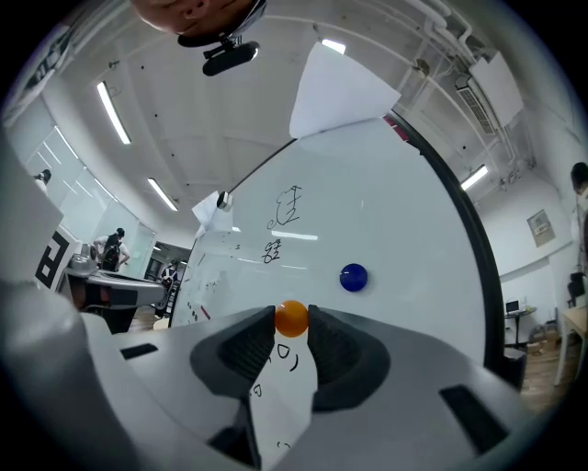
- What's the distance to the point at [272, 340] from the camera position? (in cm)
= 9.4
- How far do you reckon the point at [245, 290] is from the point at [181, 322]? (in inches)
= 22.5
